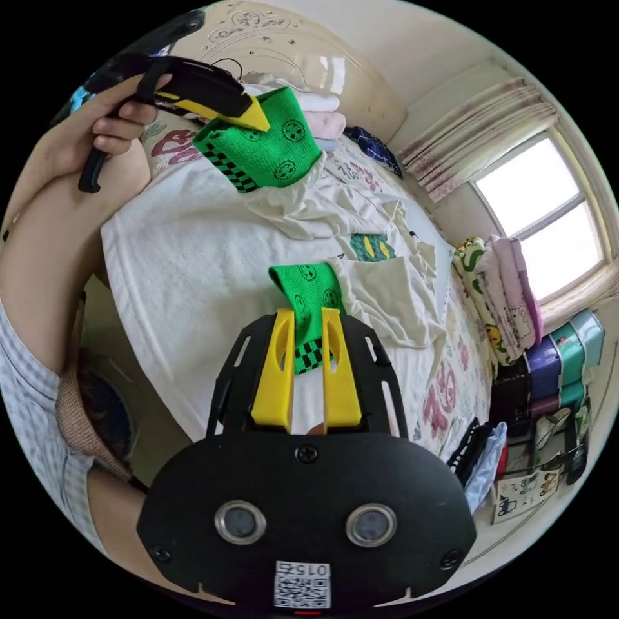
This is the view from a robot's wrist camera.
Please report the distance between the lens and the surface at [318, 252]. Use cm. A rough figure will do.
42 cm, roughly.
Please report the distance between the lens and the surface at [385, 193]. Use cm. A rough figure will do.
108 cm from the camera.
distance from camera to the surface at [455, 282]? Use cm. A rough figure will do.
137 cm or so.
Determine whether the surface at [454, 342] is positioned farther from the camera than the surface at [360, 206].
yes
I'd like the distance from the camera to the surface at [240, 264]. Use cm. A rough figure will do.
That's 31 cm.
Estimate how far the surface at [360, 206] lies from the surface at [318, 252] in the physical scene. Use cm. A rough figure will do.
approx 41 cm
Less than 30 cm from the camera: is that where the surface at [447, 443] is?
no
